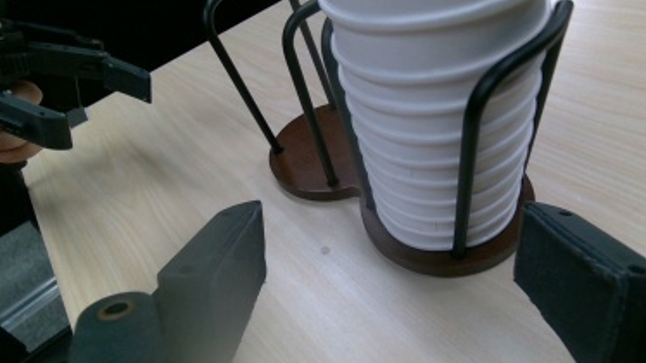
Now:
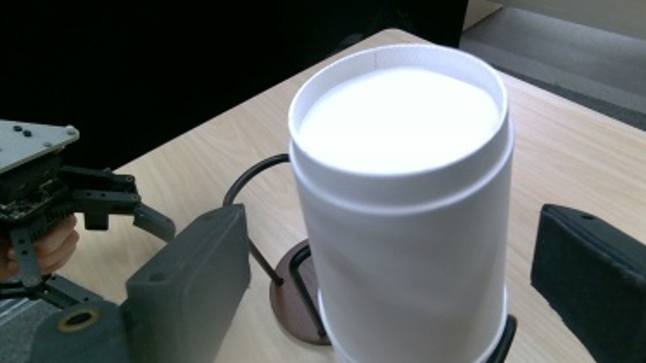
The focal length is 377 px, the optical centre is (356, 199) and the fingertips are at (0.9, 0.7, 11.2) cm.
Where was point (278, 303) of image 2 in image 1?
[281, 167]
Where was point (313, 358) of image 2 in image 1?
[325, 214]
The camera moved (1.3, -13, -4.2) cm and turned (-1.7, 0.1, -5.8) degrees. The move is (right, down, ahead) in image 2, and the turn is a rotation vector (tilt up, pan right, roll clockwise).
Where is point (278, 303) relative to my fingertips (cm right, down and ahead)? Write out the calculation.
Match in image 1: (281, 167)
Lens distortion: small
Without the rotation = (281, 167) rotated by (1.7, -0.1, 5.8) degrees = (284, 148)
Parallax in y = 148 - 303 = -155 px
Pixels from centre = 148 - 199 = -51 px
Depth = (focal length · move down - pixels from centre · move ahead) / parallax = (377 · (-13) - (-51) · (-4.2)) / (-155) = (-4901 - 214.2) / (-155) = -5115.2 / (-155) = 33.0 cm
Right of the camera = (x - centre x) · depth / focal length = (278 - 356) · 33.0 / 377 = -6.8 cm
Down from the camera = (y - centre y) · depth / focal length = (303 - 199) · 33.0 / 377 = 9.1 cm
From the fingertips = (right, down, depth) - fingertips = (-6.8, 9.1, 33.0) - (0.9, 0.7, 11.2) = (-7.7, 8.4, 21.8) cm
If I closed now, would that point be between the fingertips? no
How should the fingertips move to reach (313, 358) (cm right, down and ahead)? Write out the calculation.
Match in image 1: (325, 214)
Lens distortion: small
Without the rotation = (325, 214) rotated by (1.7, -0.1, 5.8) degrees = (324, 200)
Parallax in y = 200 - 358 = -158 px
Pixels from centre = 200 - 199 = 1 px
Depth = (focal length · move down - pixels from centre · move ahead) / parallax = (377 · (-13) - 1 · (-4.2)) / (-158) = (-4901 - (-4.2)) / (-158) = -4896.8 / (-158) = 31.0 cm
Right of the camera = (x - centre x) · depth / focal length = (313 - 356) · 31.0 / 377 = -3.5 cm
Down from the camera = (y - centre y) · depth / focal length = (358 - 199) · 31.0 / 377 = 13.1 cm
From the fingertips = (right, down, depth) - fingertips = (-3.5, 13.1, 31.0) - (0.9, 0.7, 11.2) = (-4.4, 12.4, 19.8) cm
If I closed now, would that point be between the fingertips? no
